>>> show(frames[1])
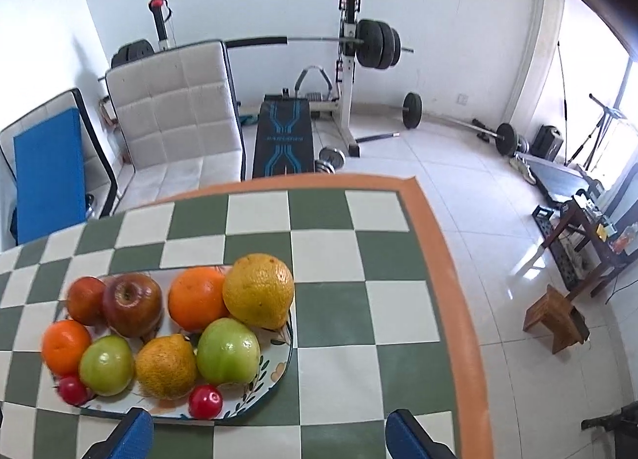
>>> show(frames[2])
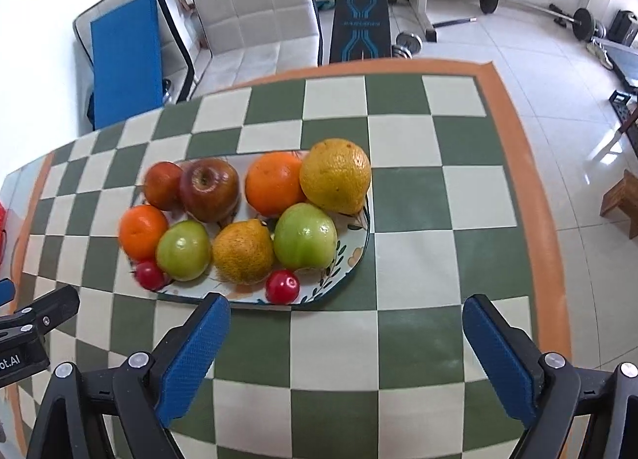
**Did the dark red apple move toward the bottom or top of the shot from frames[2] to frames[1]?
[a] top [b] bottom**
[b]

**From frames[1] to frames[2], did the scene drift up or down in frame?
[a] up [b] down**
[a]

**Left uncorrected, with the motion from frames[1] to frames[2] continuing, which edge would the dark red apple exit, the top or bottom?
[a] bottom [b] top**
[b]

